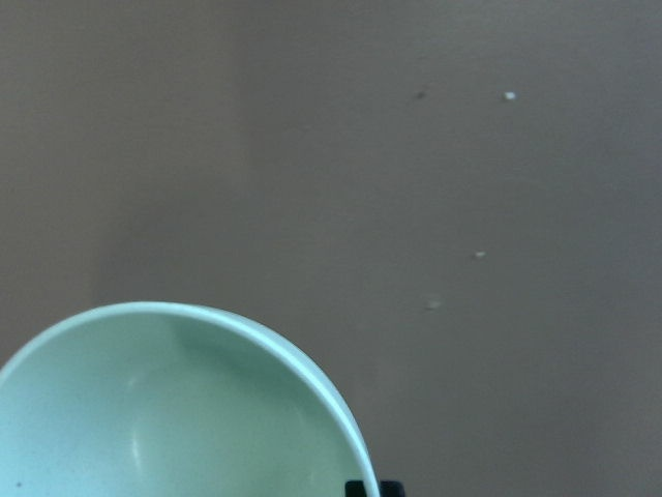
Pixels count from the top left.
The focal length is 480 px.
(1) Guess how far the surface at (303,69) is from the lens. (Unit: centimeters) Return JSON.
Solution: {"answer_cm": 20.3}
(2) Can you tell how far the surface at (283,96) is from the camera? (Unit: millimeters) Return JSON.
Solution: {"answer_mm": 204}
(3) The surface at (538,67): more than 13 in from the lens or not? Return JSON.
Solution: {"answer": false}
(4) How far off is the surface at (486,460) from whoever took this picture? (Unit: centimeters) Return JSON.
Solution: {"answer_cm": 19.4}
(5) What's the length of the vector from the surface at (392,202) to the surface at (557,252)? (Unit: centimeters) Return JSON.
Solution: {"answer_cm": 6.9}
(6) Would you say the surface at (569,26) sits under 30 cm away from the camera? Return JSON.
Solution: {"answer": true}
